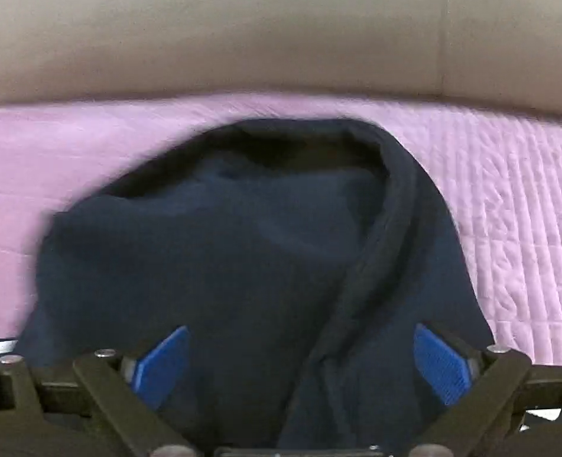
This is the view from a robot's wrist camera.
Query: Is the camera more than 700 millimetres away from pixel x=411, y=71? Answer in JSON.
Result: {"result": false}
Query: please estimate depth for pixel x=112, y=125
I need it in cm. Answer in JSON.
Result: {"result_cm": 44.6}
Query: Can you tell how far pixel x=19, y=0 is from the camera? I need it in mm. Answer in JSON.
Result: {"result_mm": 437}
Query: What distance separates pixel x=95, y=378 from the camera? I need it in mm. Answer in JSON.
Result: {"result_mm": 79}
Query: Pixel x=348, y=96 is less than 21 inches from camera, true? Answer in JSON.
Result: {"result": true}
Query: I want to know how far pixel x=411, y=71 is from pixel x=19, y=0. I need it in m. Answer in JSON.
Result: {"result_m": 0.491}
